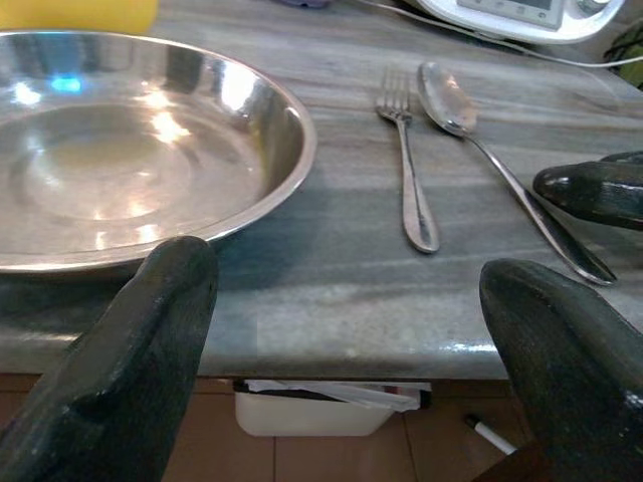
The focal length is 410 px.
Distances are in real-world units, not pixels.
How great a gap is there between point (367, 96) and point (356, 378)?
7.89 inches

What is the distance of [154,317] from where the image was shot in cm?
6.6

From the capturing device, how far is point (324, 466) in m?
0.763

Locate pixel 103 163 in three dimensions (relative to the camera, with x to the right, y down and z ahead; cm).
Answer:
(-9.5, -3.5, 17.2)

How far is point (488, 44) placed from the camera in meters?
0.463

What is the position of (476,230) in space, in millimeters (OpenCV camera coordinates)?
(71, -6, 193)

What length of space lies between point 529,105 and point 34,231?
0.359 meters

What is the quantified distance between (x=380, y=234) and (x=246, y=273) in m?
0.062

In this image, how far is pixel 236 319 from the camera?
0.131 m

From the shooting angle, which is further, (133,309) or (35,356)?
(35,356)

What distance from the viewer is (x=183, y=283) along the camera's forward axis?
77 mm

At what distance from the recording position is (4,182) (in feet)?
0.502

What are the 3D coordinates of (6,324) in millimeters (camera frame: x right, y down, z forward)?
(-90, 23, 114)

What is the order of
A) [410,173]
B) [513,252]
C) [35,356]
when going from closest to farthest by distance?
[35,356] < [513,252] < [410,173]

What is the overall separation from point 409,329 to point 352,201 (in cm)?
7.0

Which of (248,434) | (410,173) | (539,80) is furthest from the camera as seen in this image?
(248,434)

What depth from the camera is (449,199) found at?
20.7cm

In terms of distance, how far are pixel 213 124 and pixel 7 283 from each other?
0.366 feet

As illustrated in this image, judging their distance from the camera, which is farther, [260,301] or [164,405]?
[260,301]

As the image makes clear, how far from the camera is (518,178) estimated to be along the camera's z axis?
0.794 feet

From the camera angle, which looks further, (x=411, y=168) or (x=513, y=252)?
(x=411, y=168)

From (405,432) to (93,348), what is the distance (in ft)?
2.860

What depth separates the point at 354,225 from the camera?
176 millimetres
